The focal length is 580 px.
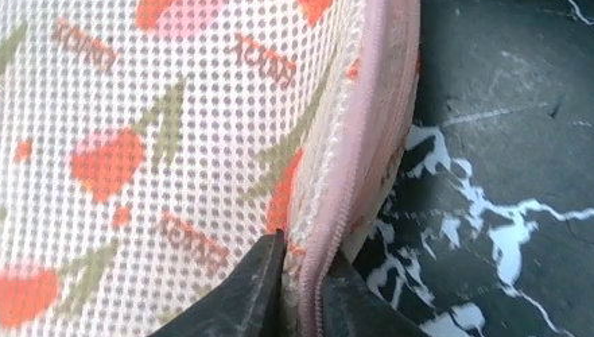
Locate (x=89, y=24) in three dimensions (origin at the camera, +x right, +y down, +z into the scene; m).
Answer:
(-0.060, -0.041, 0.170)

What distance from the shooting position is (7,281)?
0.16 meters

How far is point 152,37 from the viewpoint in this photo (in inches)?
6.47

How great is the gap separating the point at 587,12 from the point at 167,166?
0.13 m

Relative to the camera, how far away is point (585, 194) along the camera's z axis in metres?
0.16

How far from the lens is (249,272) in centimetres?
11.8

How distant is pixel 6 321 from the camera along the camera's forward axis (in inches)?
6.39

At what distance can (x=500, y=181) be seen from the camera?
0.17 meters

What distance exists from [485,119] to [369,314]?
0.317 ft

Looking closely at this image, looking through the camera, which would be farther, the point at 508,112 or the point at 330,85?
the point at 508,112

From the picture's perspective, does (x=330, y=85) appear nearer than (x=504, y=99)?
Yes

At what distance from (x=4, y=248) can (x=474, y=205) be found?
13.6 centimetres

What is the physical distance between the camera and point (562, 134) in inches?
6.43

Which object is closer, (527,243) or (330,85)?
(330,85)

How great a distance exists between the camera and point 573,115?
16.3cm

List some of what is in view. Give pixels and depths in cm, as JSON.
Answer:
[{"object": "laundry bag", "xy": [84, 97], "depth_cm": 16.7}]

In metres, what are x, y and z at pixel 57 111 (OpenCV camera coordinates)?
(-0.069, -0.016, 0.169)

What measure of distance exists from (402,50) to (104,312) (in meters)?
0.10
